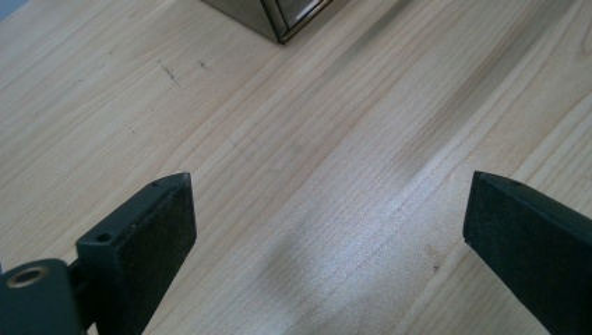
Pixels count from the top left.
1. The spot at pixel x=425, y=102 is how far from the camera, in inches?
Approx. 6 inches
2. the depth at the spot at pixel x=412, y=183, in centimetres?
Approx. 13 centimetres
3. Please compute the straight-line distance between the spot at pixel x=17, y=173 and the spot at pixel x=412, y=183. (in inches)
Approx. 10 inches
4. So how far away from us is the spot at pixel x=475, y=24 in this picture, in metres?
Approx. 0.15 metres
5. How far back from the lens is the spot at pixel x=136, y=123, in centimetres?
Approx. 20 centimetres
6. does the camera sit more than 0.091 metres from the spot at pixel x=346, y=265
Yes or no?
Yes
